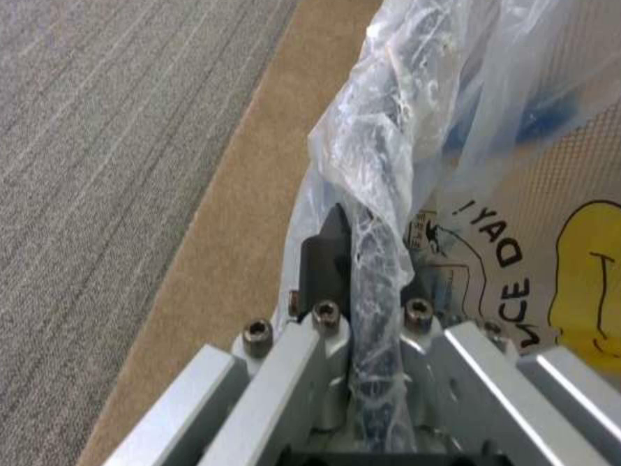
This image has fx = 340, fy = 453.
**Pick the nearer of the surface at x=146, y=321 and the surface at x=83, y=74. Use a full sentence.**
Weighing the surface at x=146, y=321 against the surface at x=83, y=74 for camera distance, the nearer is the surface at x=146, y=321.

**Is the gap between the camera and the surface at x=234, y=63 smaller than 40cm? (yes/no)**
No.

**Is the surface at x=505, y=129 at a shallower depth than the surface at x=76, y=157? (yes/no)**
Yes.

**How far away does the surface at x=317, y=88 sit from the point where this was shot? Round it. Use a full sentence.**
Along the camera's viewing axis, the surface at x=317, y=88 is 75cm out.

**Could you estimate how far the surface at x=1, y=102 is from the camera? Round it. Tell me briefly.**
The depth of the surface at x=1, y=102 is 58cm.

